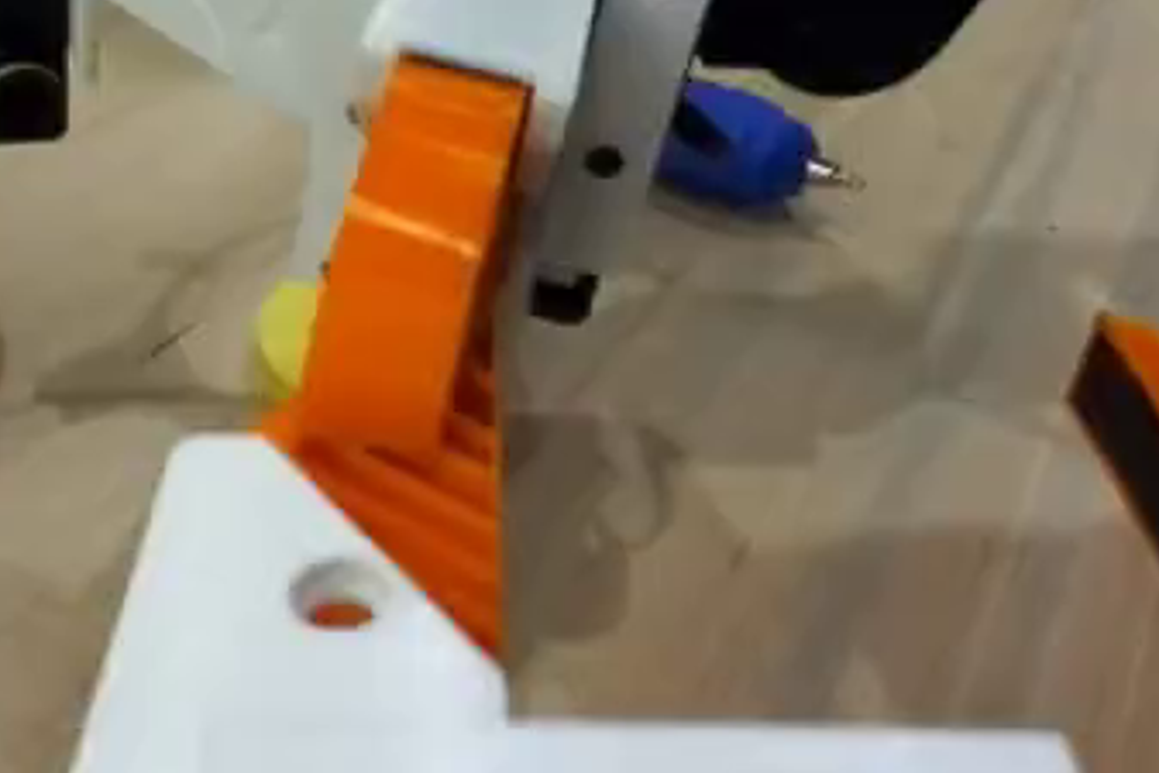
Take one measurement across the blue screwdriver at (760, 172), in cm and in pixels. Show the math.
Real size ≈ 4.2 cm
Edge pixels: (748, 208), (781, 111)
Apparent size = √((781 - 748)² + (208 - 111)²) = 102 px
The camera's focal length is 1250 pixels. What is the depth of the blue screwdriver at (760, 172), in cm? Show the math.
Depth = focal length × real size / apparent size = 1250 × 4.2 / 102 = 51.5 cm
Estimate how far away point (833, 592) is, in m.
0.366
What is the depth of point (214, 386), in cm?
42.9
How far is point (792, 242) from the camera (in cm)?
51.6
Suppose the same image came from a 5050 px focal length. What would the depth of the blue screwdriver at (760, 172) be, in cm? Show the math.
Depth = focal length × real size / apparent size = 5050 × 4.2 / 102 = 207.9 cm
